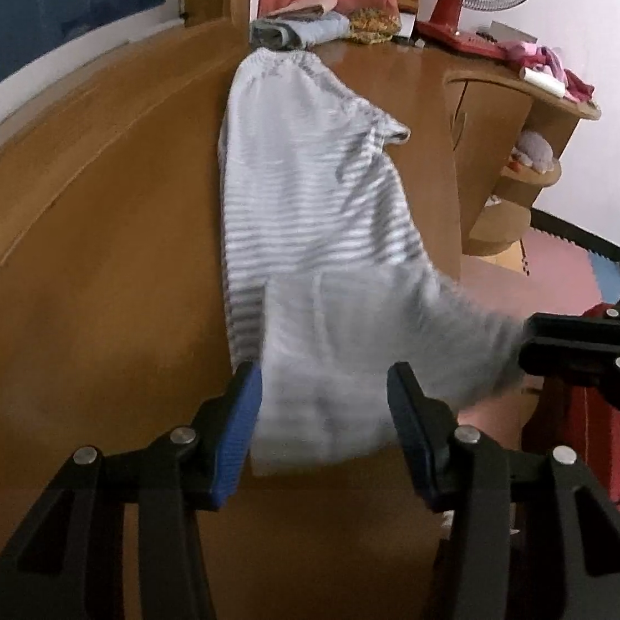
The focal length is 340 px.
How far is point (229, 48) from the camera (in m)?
0.534
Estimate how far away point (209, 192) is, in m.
0.310
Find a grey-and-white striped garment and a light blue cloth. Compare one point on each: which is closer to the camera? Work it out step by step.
Grey-and-white striped garment: pixel (313, 195), depth ≈ 29.3 cm
Light blue cloth: pixel (270, 32), depth ≈ 59.3 cm
Compare the depths: 29.3 < 59.3
Closer: grey-and-white striped garment
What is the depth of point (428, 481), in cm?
7.0
